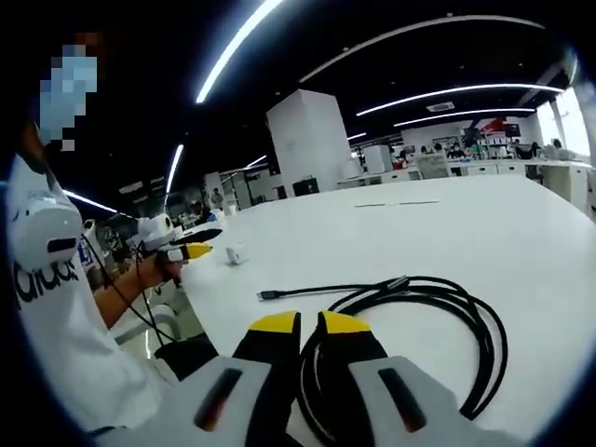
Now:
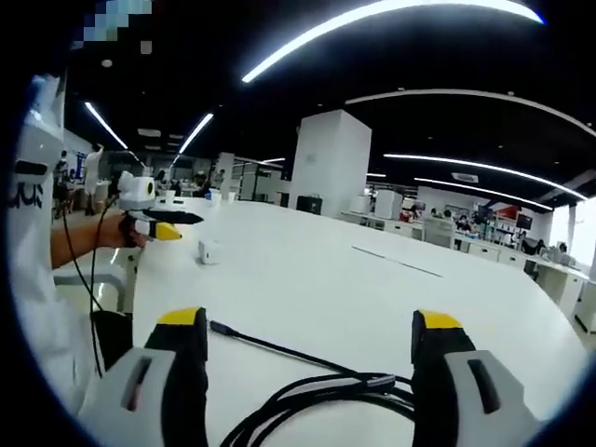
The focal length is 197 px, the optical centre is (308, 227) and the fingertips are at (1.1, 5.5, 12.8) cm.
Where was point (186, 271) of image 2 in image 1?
[225, 276]
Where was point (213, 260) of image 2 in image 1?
[244, 257]
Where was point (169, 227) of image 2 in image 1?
[199, 244]
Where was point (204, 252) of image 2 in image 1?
[233, 255]
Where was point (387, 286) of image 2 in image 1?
[393, 224]
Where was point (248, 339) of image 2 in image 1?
[292, 293]
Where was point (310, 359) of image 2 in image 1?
[338, 288]
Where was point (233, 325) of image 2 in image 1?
[278, 290]
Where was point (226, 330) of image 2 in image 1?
[275, 293]
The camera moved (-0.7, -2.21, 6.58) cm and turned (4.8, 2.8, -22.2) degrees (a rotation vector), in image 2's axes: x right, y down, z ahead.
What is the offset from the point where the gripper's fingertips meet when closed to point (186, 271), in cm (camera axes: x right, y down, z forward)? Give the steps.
Match in image 1: (225, 276)
Lens distortion: too large to triangulate
Depth ≈ 26.9 cm
Right of the camera ≈ -19.7 cm
Down from the camera ≈ 7.1 cm
From the fingertips = (right, down, depth) − fingertips = (-19.7, 7.1, 26.9) − (1.1, 5.5, 12.8) = (-20.8, 1.6, 14.1) cm
Between the fingers? no
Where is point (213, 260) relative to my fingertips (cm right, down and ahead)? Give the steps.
Match in image 1: (244, 257)
Lens distortion: too large to triangulate
Depth ≈ 32.0 cm
Right of the camera ≈ -17.0 cm
Down from the camera ≈ 5.9 cm
From the fingertips = (right, down, depth) − fingertips = (-17.0, 5.9, 32.0) − (1.1, 5.5, 12.8) = (-18.1, 0.4, 19.2) cm
Between the fingers? no
